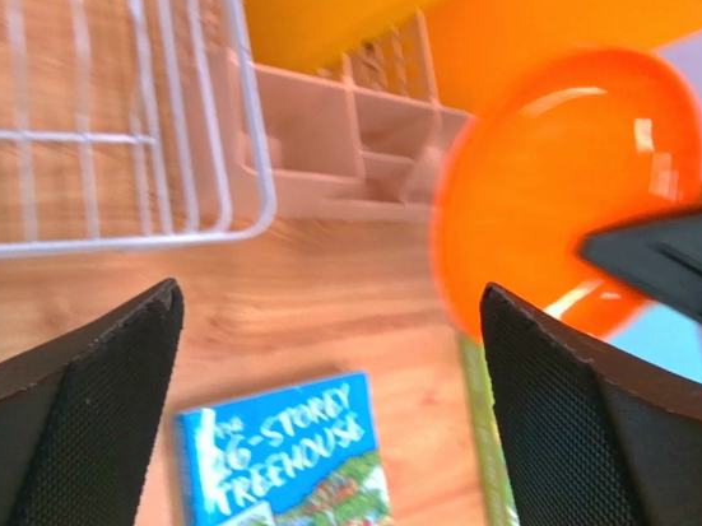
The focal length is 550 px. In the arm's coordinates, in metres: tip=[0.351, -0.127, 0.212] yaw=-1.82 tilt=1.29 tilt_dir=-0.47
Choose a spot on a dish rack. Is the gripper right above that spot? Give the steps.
Dish rack: pixel (21, 73)
Spot straight below the gripper: (108, 354)
Gap right in the image ~ -0.072 m
Gap up in the image ~ 0.153 m
Image right, in the arm's axes = (cos(yaw), sin(yaw)) = (cos(-1.82), sin(-1.82)) = (-0.247, -0.969)
Image up, in the arm's axes = (-sin(yaw), cos(yaw)) = (0.969, -0.247)
Move = gap right * image right + gap up * image up = -0.072 * (-0.247, -0.969) + 0.153 * (0.969, -0.247) = (0.166, 0.032) m
New position = tip + move = (0.351, -0.127) + (0.166, 0.032) = (0.517, -0.095) m
Length of the move = sqrt(0.166**2 + 0.032**2) = 0.169 m
Lined up (within 0.02 m)? 0.169 >= 0.02, so no
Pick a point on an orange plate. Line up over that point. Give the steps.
Orange plate: pixel (582, 157)
Spot straight below the gripper: (108, 354)
Gap right in the image ~ 0.144 m
Gap up in the image ~ 0.085 m
Image right, in the arm's axes = (cos(yaw), sin(yaw)) = (cos(-1.82), sin(-1.82)) = (-0.247, -0.969)
Image up, in the arm's axes = (-sin(yaw), cos(yaw)) = (0.969, -0.247)
Move = gap right * image right + gap up * image up = 0.144 * (-0.247, -0.969) + 0.085 * (0.969, -0.247) = (0.047, -0.161) m
New position = tip + move = (0.351, -0.127) + (0.047, -0.161) = (0.398, -0.288) m
Length of the move = sqrt(0.047**2 + (-0.161)**2) = 0.168 m
Lined up to begin with (within 0.02 m)? 0.168 >= 0.02, so no
